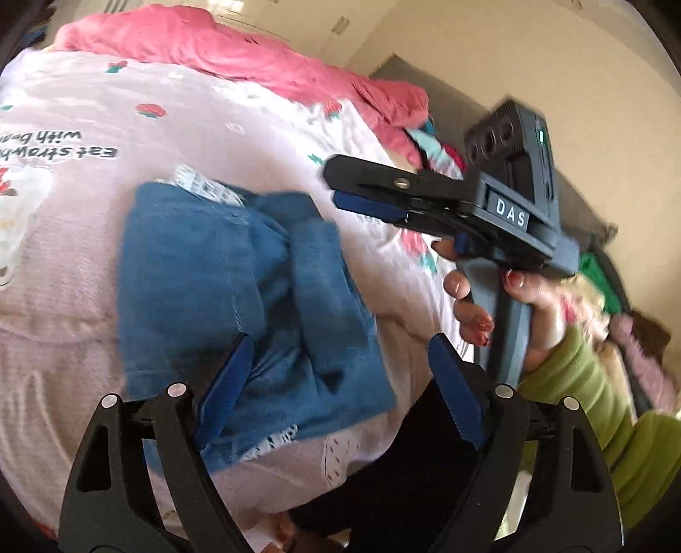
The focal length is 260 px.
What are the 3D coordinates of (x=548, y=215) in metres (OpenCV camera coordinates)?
(0.116, -0.031, 0.111)

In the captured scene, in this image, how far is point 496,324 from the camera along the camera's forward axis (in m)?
0.15

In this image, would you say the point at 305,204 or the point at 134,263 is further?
the point at 305,204

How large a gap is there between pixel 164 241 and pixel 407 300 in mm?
262

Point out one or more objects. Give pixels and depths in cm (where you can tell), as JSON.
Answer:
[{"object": "blue denim pants", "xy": [238, 294], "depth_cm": 13.2}, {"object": "pale pink strawberry-print bedsheet", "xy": [85, 213]}]

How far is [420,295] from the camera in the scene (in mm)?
331

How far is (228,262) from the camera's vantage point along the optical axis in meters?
0.14

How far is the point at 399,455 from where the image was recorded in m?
0.20

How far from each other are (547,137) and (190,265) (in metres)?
0.23

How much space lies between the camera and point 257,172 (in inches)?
12.53

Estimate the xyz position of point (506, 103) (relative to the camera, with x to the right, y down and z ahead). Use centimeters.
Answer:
(11.0, -11.1, 12.0)

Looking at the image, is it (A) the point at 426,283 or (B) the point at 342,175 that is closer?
(B) the point at 342,175

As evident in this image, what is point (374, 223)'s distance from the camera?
404 millimetres

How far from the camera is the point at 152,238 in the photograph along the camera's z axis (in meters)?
0.12

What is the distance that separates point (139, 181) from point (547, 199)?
0.33 metres

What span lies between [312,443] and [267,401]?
0.08m

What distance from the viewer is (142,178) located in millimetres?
193

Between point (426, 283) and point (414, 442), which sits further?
point (426, 283)
